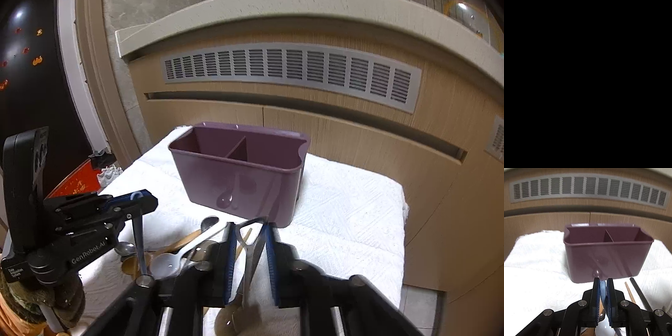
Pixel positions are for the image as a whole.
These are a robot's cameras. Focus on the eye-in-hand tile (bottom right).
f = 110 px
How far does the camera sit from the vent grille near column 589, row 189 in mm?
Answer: 316
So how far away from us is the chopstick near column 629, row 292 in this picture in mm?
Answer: 235
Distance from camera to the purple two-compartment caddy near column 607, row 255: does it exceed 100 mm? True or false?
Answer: true
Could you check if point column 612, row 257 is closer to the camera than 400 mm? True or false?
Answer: true
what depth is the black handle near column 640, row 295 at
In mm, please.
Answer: 224
